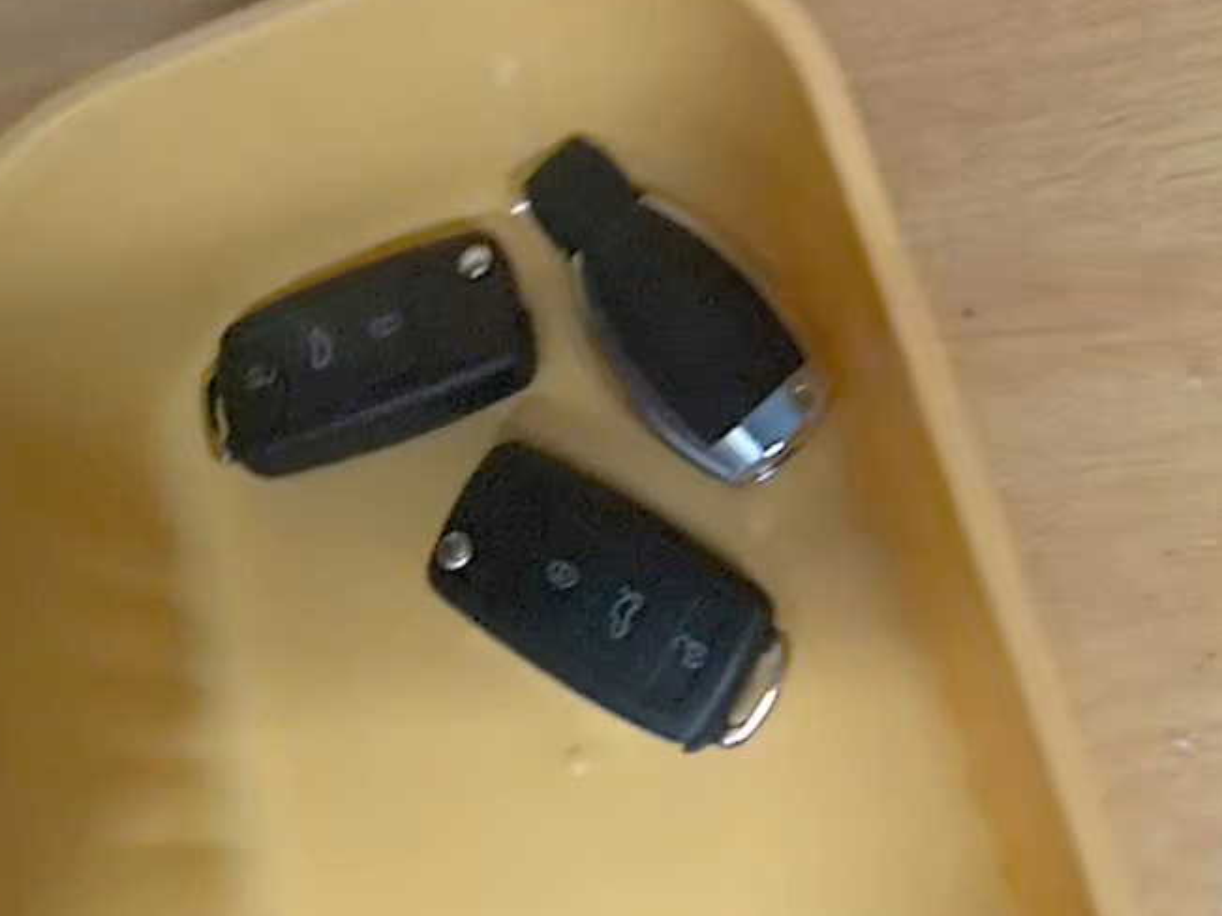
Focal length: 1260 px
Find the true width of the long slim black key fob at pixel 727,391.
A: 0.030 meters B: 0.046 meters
A: 0.030 meters
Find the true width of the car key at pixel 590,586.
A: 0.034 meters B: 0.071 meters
A: 0.034 meters
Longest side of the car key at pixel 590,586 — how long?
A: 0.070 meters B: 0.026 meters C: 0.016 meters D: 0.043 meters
A: 0.070 meters
